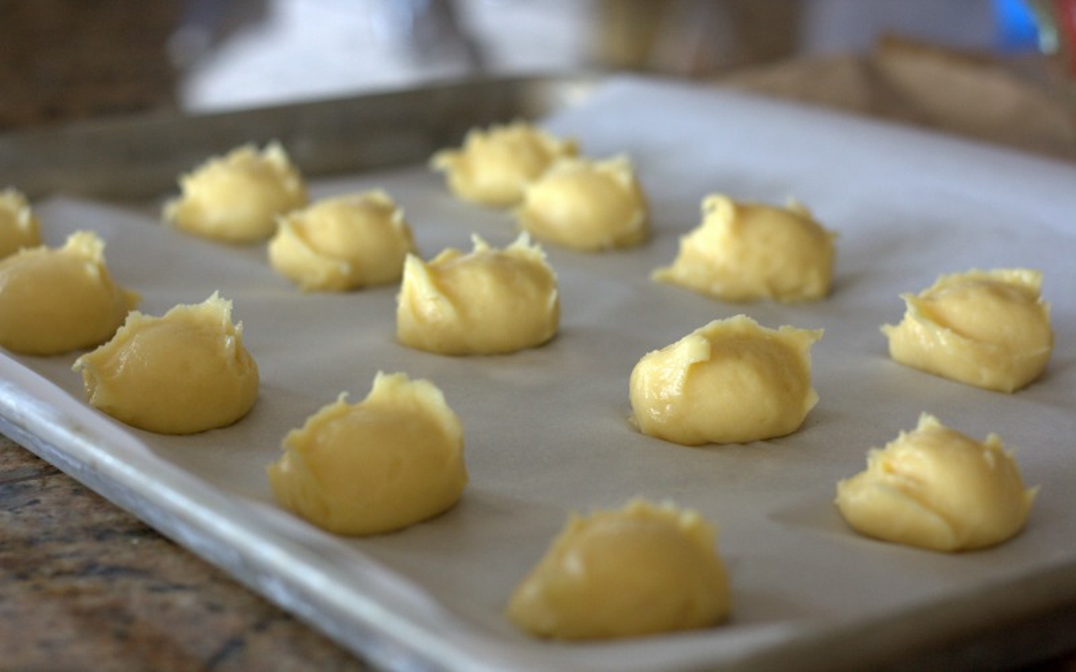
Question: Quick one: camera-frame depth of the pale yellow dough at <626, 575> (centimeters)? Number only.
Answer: 44.3

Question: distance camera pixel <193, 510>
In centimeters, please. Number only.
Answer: 47.2

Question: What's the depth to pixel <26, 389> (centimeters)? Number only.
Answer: 53.1

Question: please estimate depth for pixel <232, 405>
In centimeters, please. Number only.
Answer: 56.9

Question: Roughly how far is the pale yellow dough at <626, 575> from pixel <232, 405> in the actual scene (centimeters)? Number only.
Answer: 16.4

